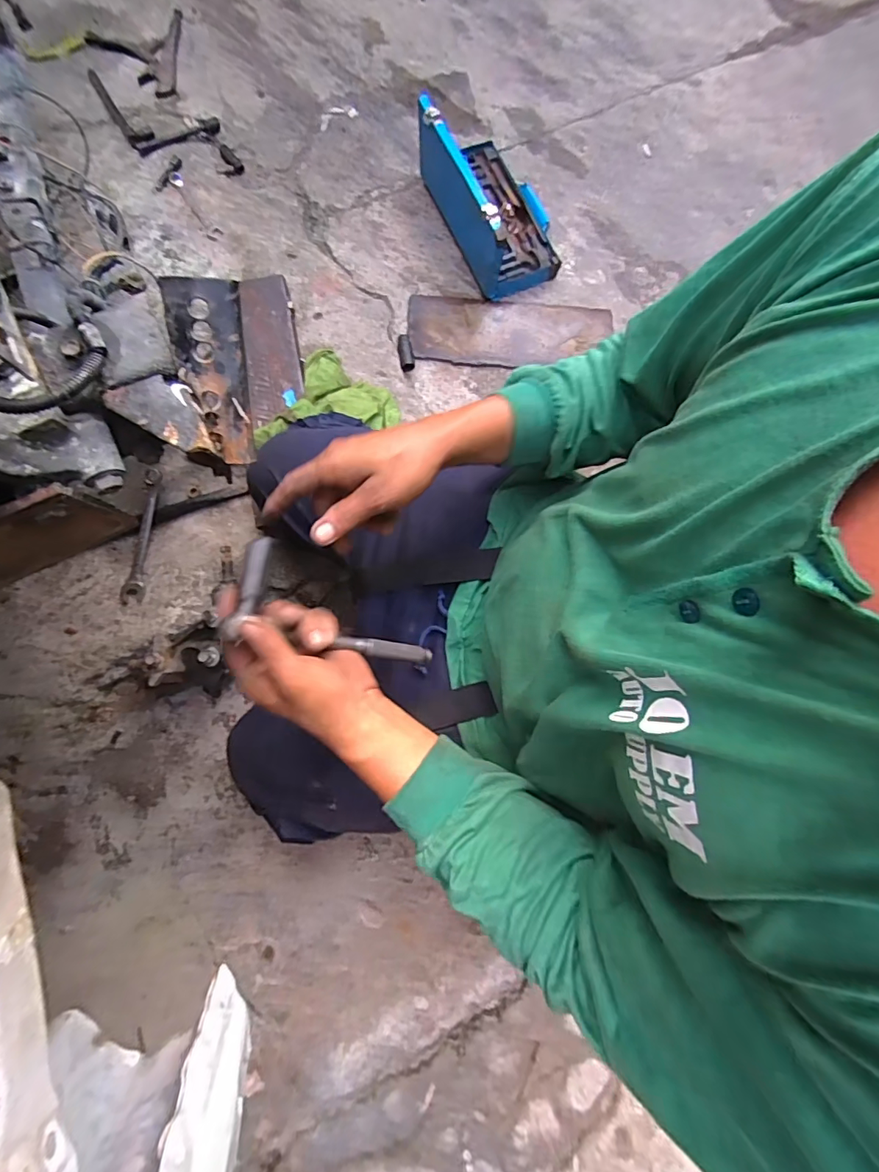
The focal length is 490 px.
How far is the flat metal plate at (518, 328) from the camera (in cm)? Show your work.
Edges: (406, 333), (611, 333)
Actual span ≈ 38.5 cm
Span in pixels = 611 - 406 = 205 px
Depth = focal length · actual span / span in pixels = 490 · 38.5 / 205 = 92.0 cm
